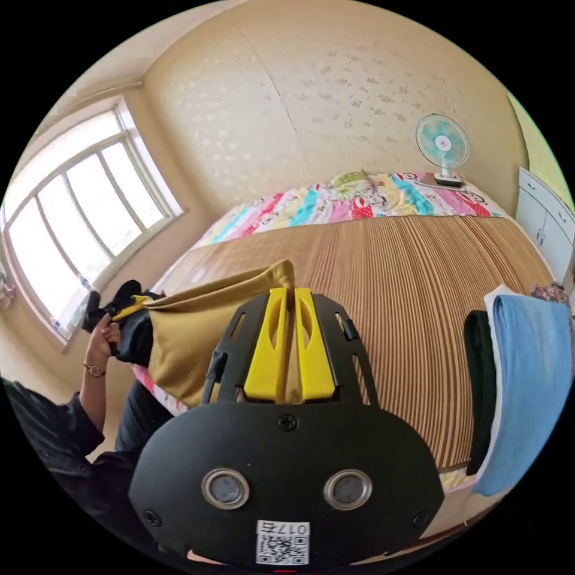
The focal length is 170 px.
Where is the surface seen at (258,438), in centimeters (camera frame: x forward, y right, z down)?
(4.0, -0.9, 4.5)

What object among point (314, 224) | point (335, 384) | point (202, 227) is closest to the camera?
point (335, 384)

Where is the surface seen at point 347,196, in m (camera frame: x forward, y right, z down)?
(0.925, 0.374, -0.610)

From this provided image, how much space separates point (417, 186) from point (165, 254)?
7.396 feet

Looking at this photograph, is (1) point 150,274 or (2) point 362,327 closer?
(2) point 362,327

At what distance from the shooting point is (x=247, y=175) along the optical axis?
4.656ft

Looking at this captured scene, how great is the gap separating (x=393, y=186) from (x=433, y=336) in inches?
40.89

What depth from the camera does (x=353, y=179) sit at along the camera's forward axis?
0.972m

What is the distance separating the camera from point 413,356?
0.890ft

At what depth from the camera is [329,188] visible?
45.28 inches

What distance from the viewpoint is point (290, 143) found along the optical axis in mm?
1097

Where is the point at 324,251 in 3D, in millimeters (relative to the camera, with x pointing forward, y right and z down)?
(611, 134, -155)

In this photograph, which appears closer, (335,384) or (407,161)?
(335,384)

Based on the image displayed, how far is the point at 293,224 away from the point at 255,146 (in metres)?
1.071

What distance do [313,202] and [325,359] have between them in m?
1.180

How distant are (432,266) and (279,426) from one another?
0.564m

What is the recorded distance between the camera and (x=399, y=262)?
0.444 metres

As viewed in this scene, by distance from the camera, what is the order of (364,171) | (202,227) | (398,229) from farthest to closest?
(202,227) → (364,171) → (398,229)

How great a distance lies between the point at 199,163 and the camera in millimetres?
1383

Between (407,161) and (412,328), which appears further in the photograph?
(407,161)

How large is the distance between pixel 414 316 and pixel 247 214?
1.471 metres

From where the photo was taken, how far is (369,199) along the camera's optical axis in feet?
2.639

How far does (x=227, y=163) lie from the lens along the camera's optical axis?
4.444 ft
